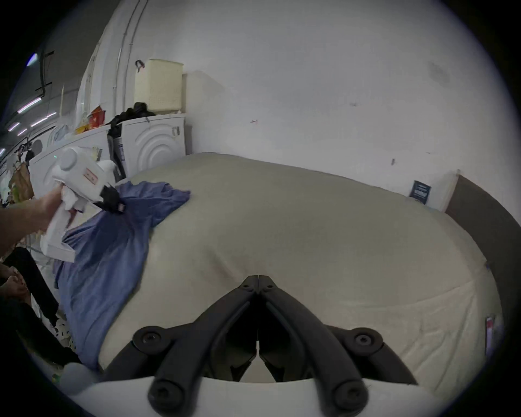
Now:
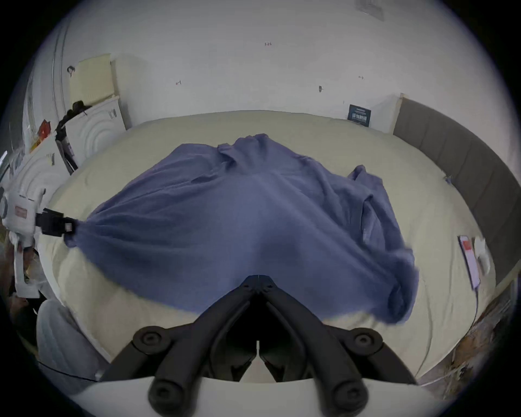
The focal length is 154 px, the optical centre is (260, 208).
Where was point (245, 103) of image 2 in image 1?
[320, 163]
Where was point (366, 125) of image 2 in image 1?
[424, 201]
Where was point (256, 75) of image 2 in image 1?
[336, 137]
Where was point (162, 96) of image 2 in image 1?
[233, 132]
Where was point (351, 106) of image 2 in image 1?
[415, 182]
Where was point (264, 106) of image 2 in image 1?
[339, 171]
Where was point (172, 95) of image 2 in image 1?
[245, 134]
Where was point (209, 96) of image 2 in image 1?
[285, 147]
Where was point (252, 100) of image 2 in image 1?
[328, 162]
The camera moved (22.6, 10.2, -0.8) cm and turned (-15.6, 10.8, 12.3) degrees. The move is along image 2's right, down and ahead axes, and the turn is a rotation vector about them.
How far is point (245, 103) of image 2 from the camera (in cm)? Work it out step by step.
Match in image 1: (320, 163)
Lens distortion: too large to triangulate
Estimated depth ≈ 86.8 cm
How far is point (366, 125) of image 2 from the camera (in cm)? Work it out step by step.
Match in image 1: (424, 201)
Lens distortion: too large to triangulate
Estimated depth ≈ 82.1 cm
